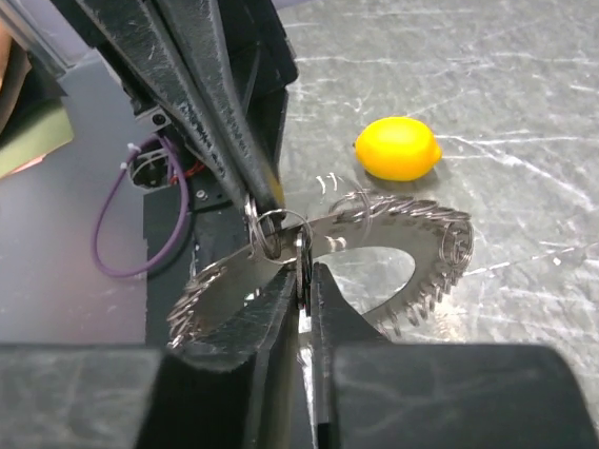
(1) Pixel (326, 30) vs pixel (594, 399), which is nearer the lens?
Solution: pixel (594, 399)
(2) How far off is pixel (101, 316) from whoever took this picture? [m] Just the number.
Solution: 0.456
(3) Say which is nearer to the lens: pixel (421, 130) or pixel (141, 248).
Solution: pixel (421, 130)
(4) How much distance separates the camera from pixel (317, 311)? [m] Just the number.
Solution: 0.099
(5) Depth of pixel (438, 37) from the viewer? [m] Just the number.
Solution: 0.553
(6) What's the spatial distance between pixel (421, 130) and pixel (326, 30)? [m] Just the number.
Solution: 0.292
